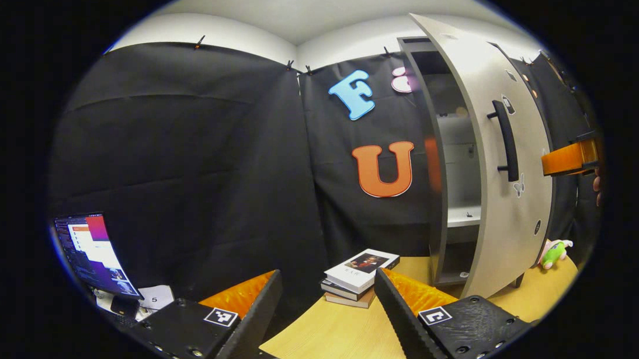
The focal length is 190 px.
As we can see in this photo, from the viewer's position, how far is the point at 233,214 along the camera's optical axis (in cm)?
67.0

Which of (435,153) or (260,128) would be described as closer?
(435,153)

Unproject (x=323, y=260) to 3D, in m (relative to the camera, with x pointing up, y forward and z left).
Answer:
(-0.510, 0.946, -0.019)

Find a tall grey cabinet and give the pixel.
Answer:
[435,171]

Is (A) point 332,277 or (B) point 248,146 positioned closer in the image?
(A) point 332,277

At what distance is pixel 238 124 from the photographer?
0.715 metres

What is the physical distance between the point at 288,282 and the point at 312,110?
3.462 ft

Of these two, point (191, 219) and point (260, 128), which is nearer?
point (191, 219)

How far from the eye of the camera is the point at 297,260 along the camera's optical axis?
0.836 metres

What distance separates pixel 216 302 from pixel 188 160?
65.9 cm

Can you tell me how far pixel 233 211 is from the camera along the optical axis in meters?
0.672

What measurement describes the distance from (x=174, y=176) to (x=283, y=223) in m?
0.526

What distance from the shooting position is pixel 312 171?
1012 millimetres

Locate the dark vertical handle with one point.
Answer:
(507, 140)

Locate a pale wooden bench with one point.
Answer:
(345,341)

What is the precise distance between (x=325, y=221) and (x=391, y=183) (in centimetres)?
43.2

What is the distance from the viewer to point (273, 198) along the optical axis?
31.48 inches

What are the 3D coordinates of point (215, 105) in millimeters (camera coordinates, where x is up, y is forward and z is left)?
(355, 635, 438)

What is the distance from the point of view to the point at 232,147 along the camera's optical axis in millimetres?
695

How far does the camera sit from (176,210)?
512 millimetres

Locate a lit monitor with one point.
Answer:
(91, 253)
